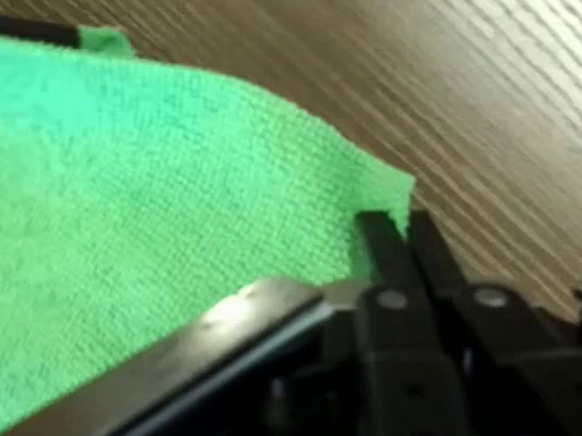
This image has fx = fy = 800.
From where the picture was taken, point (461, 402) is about 0.099 m away.
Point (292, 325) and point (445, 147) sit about 0.152 m from each other.
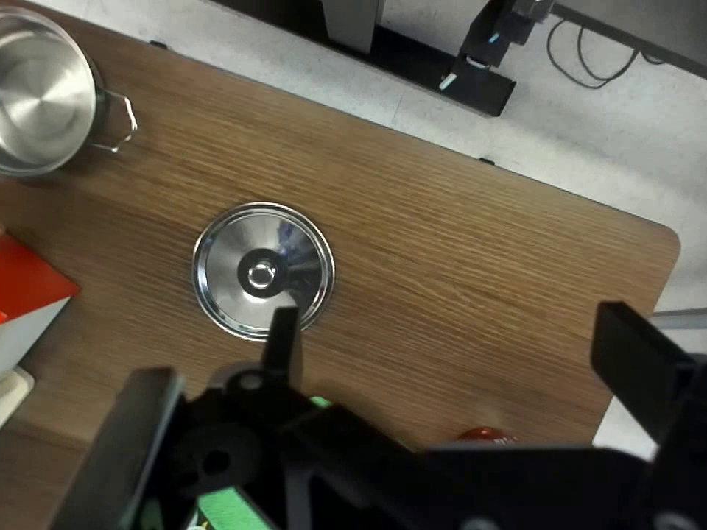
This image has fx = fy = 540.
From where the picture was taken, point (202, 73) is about 0.379 m away.
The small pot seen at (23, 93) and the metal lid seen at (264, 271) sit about 0.203 m from each other.
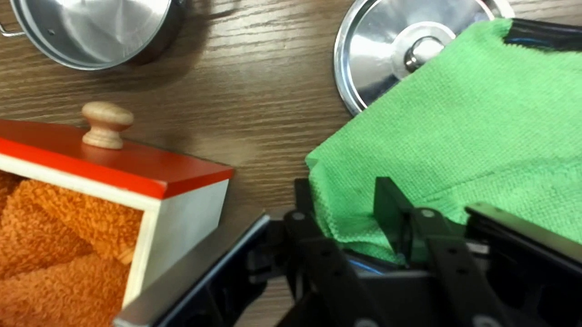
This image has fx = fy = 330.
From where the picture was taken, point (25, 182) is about 0.168 m away.
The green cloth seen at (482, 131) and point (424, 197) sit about 0.046 m from each other.
